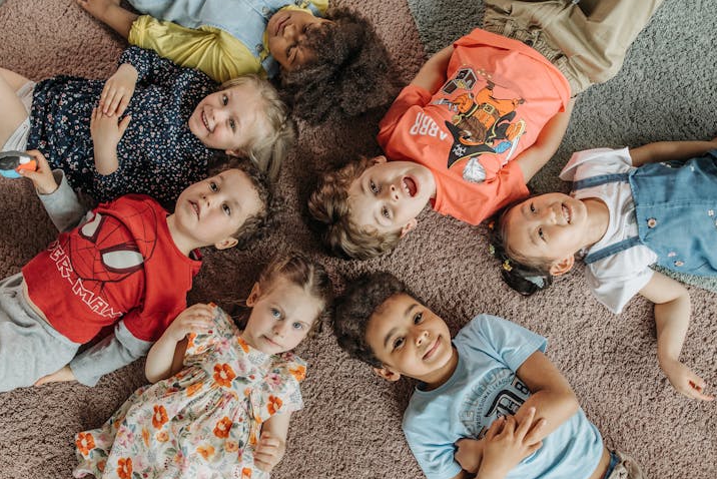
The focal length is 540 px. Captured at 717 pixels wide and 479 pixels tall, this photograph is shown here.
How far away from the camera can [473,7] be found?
1.43 metres

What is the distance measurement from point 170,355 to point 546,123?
3.47 ft

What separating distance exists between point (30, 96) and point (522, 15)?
119cm

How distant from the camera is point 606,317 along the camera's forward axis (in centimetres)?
139

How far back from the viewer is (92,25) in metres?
1.38

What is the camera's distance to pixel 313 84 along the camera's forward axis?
123 cm

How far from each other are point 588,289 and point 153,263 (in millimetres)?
1064

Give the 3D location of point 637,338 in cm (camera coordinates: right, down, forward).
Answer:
(71, 25, 138)

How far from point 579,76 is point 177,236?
3.43 ft

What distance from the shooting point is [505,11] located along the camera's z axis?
1.33m

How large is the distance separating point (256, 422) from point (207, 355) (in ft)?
0.63

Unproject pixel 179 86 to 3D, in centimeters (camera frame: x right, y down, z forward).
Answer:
(-43, -37, 129)

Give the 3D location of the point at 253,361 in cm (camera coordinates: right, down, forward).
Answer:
(-24, 28, 124)

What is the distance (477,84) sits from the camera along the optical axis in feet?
4.16

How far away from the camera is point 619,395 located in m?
1.37

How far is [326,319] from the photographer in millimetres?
1361

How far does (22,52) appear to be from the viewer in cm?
135

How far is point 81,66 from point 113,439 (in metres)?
0.92
